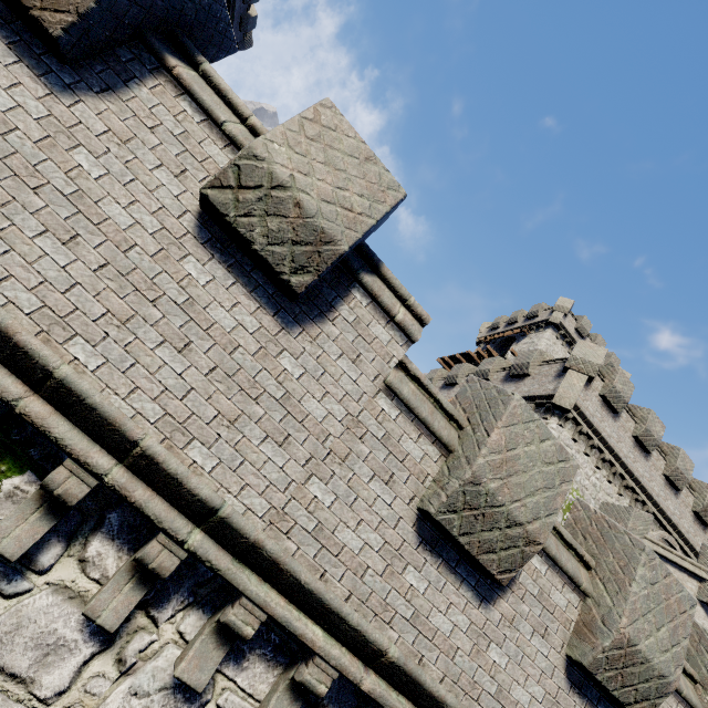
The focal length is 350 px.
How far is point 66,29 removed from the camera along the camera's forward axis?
122 inches

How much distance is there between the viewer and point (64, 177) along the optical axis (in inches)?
125

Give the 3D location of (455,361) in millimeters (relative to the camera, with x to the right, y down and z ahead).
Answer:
(11580, 823, 40500)

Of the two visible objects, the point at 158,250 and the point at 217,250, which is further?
the point at 217,250

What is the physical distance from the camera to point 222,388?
11.2ft

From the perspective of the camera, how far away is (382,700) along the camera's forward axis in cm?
366

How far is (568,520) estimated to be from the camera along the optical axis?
5.93 m

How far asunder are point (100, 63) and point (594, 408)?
67.5 ft

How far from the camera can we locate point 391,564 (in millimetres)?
3863

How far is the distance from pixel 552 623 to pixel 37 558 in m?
5.84

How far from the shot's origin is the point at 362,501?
385 cm

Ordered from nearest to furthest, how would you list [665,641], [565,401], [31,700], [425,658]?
[31,700]
[425,658]
[665,641]
[565,401]

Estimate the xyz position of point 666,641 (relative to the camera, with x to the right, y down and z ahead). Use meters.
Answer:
(4.14, 3.80, 4.69)

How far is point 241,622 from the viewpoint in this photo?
3.32 m

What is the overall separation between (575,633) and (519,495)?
2.41m

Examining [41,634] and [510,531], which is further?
[510,531]

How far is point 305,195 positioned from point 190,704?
5.03 metres

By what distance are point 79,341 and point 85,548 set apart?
1879 mm

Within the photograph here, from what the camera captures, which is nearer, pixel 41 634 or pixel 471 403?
pixel 41 634

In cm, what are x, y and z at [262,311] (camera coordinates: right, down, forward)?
(-95, -45, 370)

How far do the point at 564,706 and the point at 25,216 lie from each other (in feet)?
26.2

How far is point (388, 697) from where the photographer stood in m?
3.70

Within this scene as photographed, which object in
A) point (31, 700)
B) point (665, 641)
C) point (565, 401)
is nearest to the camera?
point (31, 700)
